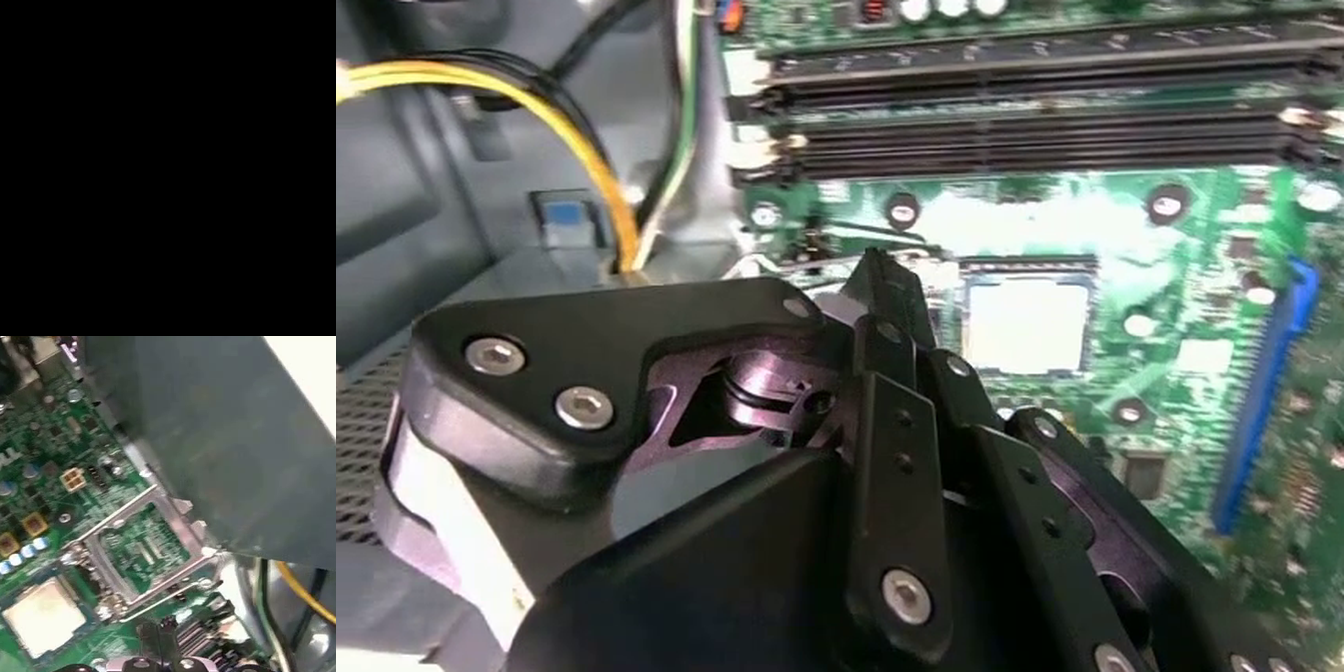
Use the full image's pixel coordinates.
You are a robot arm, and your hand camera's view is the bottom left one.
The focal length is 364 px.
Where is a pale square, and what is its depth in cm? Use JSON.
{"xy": [46, 613], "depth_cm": 19.2}
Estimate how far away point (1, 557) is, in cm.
19.5
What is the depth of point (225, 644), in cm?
19.8
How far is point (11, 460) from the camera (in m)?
0.202
